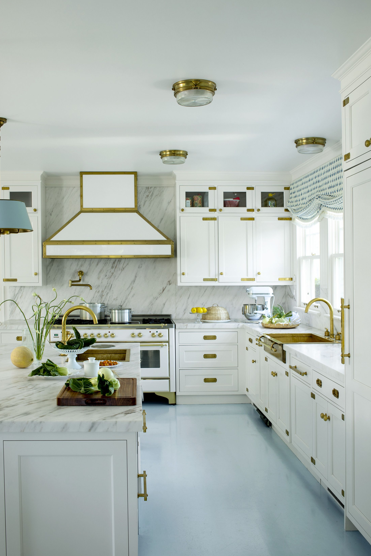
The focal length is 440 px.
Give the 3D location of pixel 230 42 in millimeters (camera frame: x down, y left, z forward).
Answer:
(-1163, -223, 2160)

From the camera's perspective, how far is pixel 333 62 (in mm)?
2367

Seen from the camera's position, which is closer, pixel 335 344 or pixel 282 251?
pixel 335 344

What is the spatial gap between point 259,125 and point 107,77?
4.35 feet

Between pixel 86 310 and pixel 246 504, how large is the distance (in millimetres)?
1549

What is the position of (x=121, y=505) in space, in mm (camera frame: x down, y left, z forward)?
(881, 249, 1711)

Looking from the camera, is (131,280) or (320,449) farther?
(131,280)

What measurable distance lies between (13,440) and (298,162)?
3875 millimetres

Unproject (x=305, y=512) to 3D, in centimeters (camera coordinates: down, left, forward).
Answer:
(140, -72, 264)

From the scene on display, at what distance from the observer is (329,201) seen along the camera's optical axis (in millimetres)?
3852

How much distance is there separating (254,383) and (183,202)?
212 centimetres

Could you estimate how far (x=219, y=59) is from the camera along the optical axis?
2333 millimetres

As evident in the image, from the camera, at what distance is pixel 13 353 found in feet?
8.47

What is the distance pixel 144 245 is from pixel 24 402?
3106 mm

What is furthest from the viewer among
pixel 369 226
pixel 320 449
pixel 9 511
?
pixel 320 449

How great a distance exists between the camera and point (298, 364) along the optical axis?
3135 millimetres

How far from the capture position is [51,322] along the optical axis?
8.59 feet

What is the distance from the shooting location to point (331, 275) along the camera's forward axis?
4101mm

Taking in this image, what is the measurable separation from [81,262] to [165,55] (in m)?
3.41

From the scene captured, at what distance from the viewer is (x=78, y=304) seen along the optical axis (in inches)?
209

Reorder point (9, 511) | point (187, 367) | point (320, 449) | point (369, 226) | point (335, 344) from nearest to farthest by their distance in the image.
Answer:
point (9, 511) < point (369, 226) < point (320, 449) < point (335, 344) < point (187, 367)

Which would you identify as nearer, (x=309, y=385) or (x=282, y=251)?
(x=309, y=385)

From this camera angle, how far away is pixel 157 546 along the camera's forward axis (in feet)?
7.59
